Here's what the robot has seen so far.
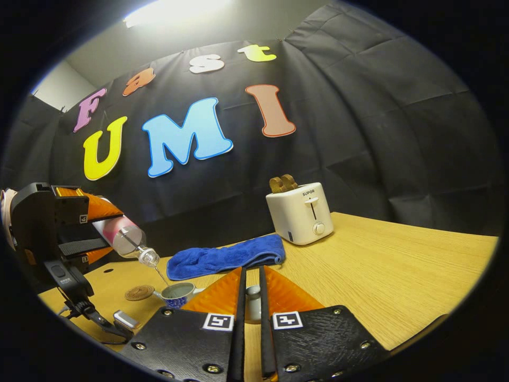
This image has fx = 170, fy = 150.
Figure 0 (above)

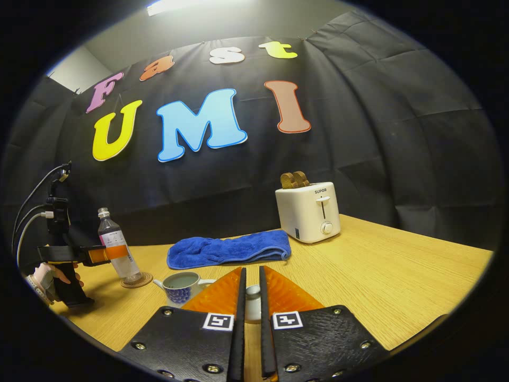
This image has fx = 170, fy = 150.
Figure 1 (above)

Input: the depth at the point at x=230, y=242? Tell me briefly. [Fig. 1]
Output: About 45.9 cm.
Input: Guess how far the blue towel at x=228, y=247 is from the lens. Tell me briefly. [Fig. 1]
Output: 41.5 cm from the camera.
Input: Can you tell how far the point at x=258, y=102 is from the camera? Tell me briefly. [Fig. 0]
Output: 68.2 cm or so.
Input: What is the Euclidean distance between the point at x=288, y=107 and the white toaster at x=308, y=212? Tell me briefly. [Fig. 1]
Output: It comes to 55.7 cm.
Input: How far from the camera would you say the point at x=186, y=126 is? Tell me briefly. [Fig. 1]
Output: 61.9 cm.
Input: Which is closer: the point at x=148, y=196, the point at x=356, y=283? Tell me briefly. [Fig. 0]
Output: I'd say the point at x=356, y=283.
